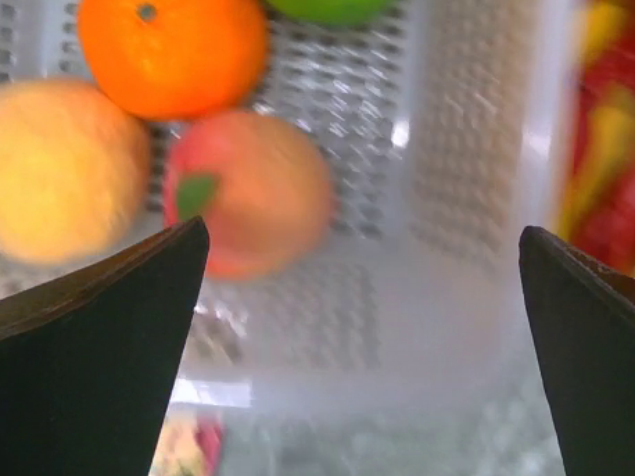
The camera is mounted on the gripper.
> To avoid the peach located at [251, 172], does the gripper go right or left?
right
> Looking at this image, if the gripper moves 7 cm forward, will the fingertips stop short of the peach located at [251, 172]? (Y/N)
N
